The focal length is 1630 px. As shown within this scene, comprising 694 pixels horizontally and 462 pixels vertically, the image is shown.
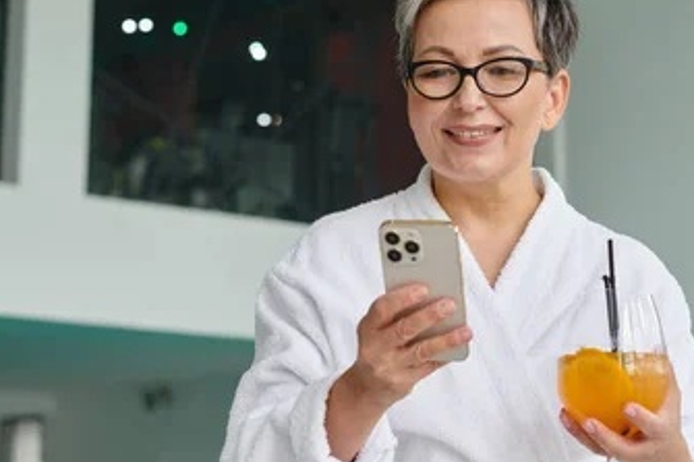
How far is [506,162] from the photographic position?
5.25 feet

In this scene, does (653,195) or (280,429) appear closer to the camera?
(280,429)

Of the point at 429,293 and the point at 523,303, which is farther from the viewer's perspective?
the point at 523,303

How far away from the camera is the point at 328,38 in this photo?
31.4 ft

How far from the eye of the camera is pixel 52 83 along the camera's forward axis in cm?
847

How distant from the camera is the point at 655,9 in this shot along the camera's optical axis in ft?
32.7

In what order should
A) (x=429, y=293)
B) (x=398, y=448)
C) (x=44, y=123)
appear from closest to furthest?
(x=429, y=293) → (x=398, y=448) → (x=44, y=123)

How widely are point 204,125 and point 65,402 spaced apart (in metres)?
7.38

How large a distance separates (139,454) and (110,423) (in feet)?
2.27

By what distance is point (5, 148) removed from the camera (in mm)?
8438

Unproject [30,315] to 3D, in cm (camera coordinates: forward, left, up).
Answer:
(825, 158, -42)

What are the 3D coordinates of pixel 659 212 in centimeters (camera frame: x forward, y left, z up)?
(979, -189, 11)

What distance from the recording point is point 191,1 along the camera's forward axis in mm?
9136

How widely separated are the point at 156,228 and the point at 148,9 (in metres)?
1.22

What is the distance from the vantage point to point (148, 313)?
8.63 metres

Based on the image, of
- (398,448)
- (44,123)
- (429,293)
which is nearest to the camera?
(429,293)

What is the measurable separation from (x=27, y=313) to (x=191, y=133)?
55.9 inches

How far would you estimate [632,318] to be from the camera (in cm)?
145

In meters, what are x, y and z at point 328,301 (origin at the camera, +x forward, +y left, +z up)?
(1.58, 0.02, -0.07)

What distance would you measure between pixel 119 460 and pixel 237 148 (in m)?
6.17

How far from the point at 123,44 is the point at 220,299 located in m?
1.46

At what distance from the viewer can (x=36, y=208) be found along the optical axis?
27.3 feet

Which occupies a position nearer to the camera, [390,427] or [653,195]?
[390,427]
